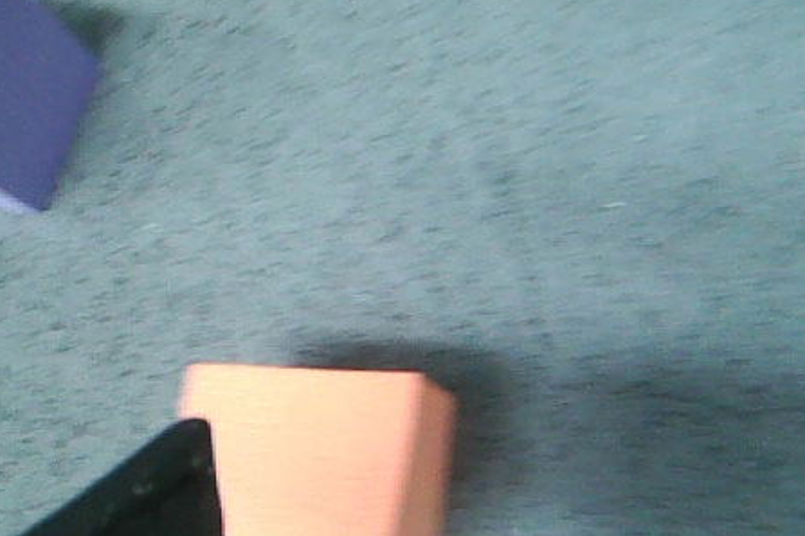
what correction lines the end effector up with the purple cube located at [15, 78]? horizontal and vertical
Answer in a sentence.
That's 6.2 in to the left and 0.7 in up.
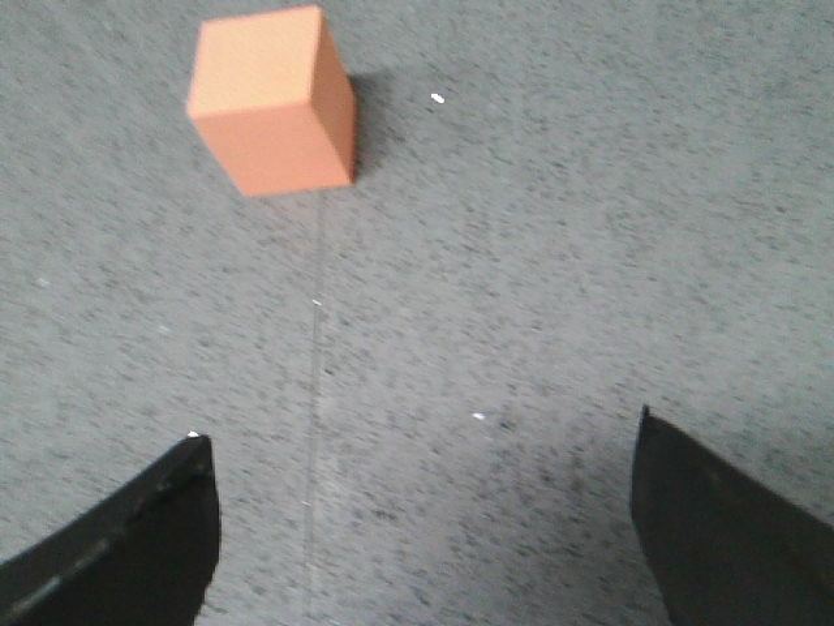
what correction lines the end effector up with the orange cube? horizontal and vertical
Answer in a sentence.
That's 2.7 in to the left and 2.0 in up.
